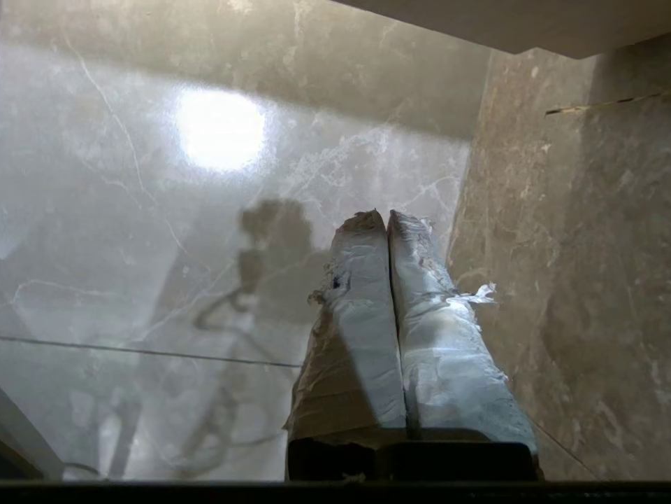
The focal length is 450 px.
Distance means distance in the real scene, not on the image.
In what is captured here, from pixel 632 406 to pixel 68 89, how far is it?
59.1 centimetres

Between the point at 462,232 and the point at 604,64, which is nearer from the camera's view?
the point at 604,64

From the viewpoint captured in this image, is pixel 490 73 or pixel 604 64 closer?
pixel 604 64

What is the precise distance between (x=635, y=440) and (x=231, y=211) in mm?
442

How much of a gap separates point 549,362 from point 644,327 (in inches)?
3.98

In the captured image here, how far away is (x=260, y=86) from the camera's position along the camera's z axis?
0.516 m

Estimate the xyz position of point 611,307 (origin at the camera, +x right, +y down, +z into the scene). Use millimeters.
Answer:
(205, 41, 324)

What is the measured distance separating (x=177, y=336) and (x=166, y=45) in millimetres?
333

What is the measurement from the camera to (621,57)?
34.2cm

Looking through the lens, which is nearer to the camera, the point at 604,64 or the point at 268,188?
the point at 604,64

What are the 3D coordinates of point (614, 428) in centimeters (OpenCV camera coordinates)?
(19.8, 12.6, 31.0)

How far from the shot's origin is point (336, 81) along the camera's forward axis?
0.530m

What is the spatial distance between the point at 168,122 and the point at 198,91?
49mm

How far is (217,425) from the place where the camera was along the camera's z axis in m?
0.584

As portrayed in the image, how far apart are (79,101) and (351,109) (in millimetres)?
300

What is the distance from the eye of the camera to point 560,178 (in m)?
0.397

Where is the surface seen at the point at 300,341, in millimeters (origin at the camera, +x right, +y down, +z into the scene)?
(-45, 115, 581)

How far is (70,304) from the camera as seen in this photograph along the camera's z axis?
52.1 cm

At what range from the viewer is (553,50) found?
0.356 metres

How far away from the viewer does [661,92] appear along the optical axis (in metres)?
0.303

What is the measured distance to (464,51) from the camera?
0.553 metres
